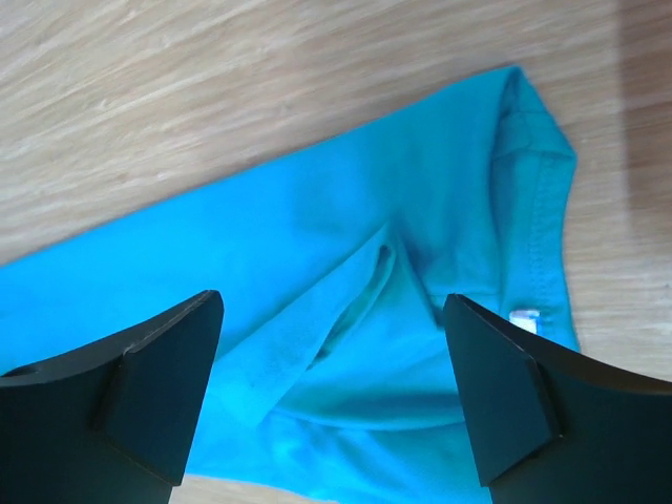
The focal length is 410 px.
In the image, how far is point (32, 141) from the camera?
0.971ft

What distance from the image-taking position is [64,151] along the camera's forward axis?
285mm

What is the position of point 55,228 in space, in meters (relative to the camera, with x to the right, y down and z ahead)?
(-0.220, -0.018, 0.316)

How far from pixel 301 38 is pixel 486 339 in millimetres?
159

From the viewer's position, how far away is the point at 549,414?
0.075 metres

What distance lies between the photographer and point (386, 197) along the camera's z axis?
19.7 cm

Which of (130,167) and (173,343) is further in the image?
(130,167)

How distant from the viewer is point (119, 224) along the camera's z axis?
0.926ft

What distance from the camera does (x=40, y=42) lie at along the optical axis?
0.262 metres

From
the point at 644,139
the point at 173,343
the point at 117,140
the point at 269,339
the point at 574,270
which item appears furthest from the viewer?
the point at 117,140

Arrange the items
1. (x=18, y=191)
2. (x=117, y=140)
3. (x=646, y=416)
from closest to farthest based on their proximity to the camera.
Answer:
(x=646, y=416)
(x=117, y=140)
(x=18, y=191)

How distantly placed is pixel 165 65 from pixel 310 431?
0.742ft

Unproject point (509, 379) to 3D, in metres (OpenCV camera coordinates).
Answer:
(0.039, 0.029, 0.092)

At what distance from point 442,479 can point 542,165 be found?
15.6 cm

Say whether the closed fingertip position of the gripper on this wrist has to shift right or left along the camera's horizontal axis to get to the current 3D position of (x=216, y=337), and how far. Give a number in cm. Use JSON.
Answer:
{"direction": "left", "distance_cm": 3.9}

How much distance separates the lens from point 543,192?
0.549 ft

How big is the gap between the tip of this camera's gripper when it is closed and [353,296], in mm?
50

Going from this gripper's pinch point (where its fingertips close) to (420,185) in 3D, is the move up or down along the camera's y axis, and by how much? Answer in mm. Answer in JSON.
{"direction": "up", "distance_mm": 48}

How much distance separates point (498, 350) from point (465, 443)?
0.127 metres

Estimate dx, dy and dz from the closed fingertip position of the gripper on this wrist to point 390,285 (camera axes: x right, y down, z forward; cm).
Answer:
(2.8, -0.2, 4.8)

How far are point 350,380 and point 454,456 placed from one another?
0.065m

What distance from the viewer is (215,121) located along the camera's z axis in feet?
0.738

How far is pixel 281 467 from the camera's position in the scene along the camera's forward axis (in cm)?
26.9

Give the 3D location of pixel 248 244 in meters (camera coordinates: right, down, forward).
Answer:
(-0.052, -0.004, 0.240)

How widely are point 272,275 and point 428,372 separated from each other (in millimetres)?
101

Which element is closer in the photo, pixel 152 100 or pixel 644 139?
pixel 644 139

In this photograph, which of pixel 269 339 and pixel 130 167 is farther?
pixel 130 167
